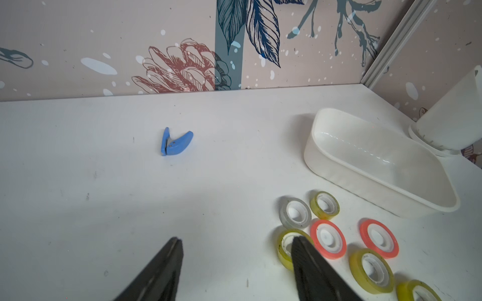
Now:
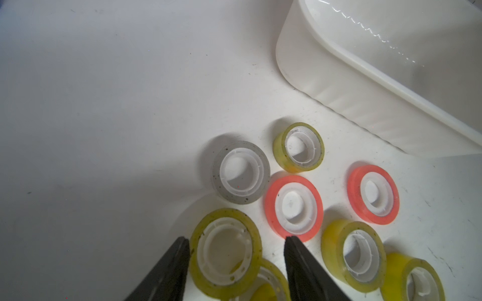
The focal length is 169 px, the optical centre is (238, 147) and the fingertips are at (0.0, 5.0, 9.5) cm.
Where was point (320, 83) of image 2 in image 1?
[329, 172]
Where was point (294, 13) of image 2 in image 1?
[310, 138]
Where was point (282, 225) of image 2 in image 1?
[323, 246]
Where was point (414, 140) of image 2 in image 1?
[394, 204]
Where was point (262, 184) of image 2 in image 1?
[308, 221]
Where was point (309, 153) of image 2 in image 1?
[331, 208]
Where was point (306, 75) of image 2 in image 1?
[321, 168]
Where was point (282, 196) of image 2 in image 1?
[320, 231]
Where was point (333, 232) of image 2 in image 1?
[354, 255]
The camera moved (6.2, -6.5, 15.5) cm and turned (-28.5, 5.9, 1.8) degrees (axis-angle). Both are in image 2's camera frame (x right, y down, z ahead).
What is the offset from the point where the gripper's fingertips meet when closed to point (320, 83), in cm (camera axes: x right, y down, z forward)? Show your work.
In image 1: (329, 172)
Lens distortion: small
With the camera's turn undone = (329, 172) rotated by (28.5, -5.9, -1.8) degrees = (311, 83)
Shift in x = 311 - 320 = -9 px, too small to triangulate
Estimated depth ≈ 15.7 cm
Right of the camera ≈ 7.6 cm
Down from the camera ≈ -5.5 cm
From the fingertips = (right, down, depth) - fingertips = (7.6, -5.5, 15.7) - (0.0, 5.0, 9.5) = (7.6, -10.5, 6.2) cm
Between the fingers? no
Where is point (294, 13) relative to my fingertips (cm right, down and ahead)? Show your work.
In image 1: (310, 138)
Lens distortion: small, but non-square pixels can throw off triangulation
Estimated depth ≈ 12.8 cm
Right of the camera ≈ 4.3 cm
Down from the camera ≈ -9.5 cm
From the fingertips = (right, down, depth) - fingertips = (4.3, -9.5, 12.8) - (0.0, 5.0, 9.5) = (4.3, -14.5, 3.3) cm
Between the fingers? no
